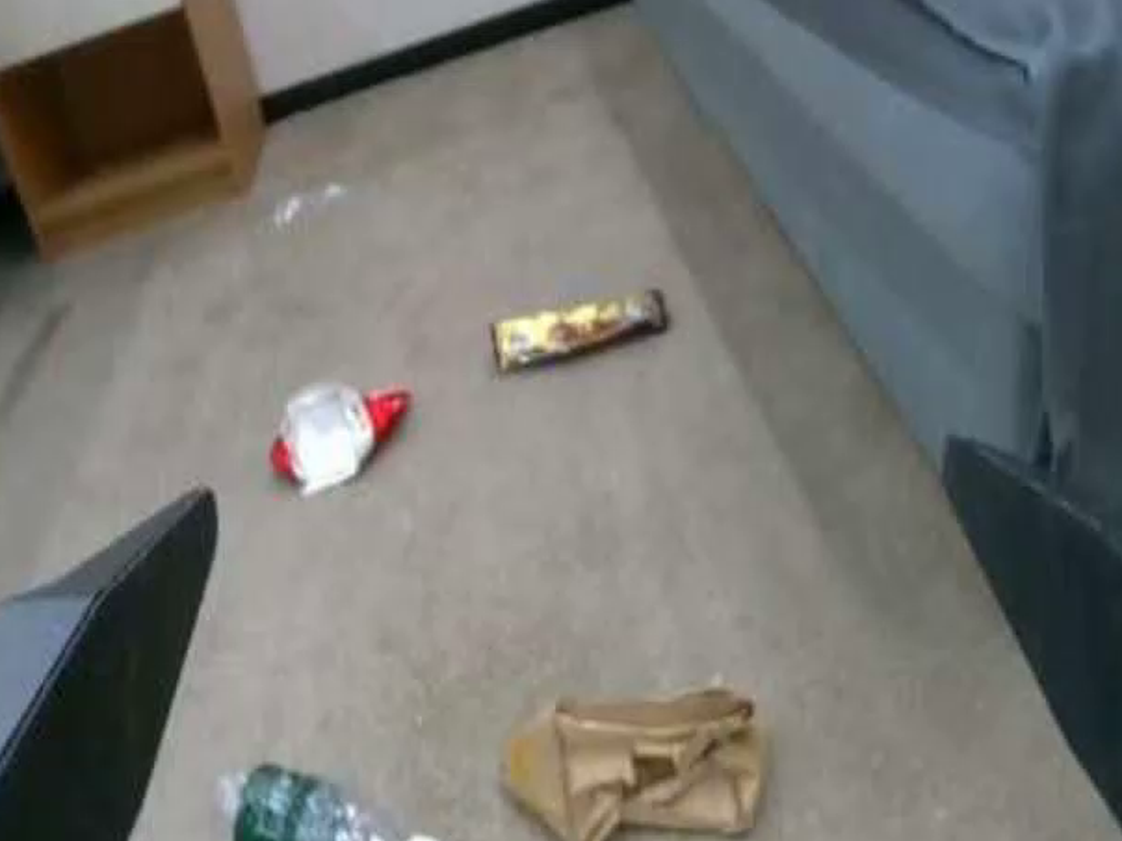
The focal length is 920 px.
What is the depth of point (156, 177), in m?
1.713
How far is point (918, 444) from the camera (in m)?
0.811
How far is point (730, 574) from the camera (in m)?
0.760
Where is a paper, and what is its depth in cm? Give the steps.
Location: (636, 763)
Opposite edges: (504, 784), (765, 761)
Span in pixels = √((765 - 504)² + (784 - 761)²) = 262 px
Actual span ≈ 17.9 cm
Distance from the camera = focal length × actual span / span in pixels = 920 × 17.9 / 262 = 62.9 cm
